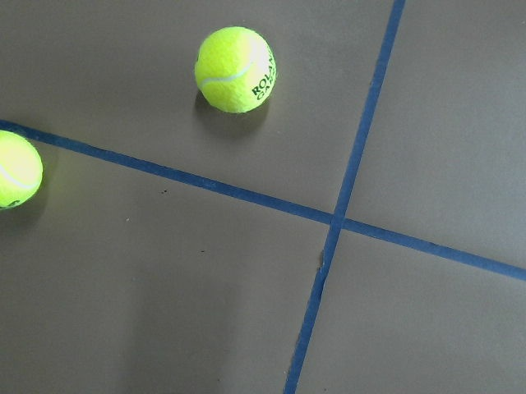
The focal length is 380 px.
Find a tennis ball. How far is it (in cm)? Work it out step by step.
Pixel: (234, 70)
Edges: (235, 26), (235, 112)
Apparent size = 112 − 26 = 86 px
Physical size ≈ 6.6 cm
Depth = focal length × physical size ÷ apparent size = 380 × 6.6 ÷ 86 = 29.2 cm
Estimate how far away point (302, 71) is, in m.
0.35
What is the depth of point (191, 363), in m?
0.34
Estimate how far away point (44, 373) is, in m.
0.34
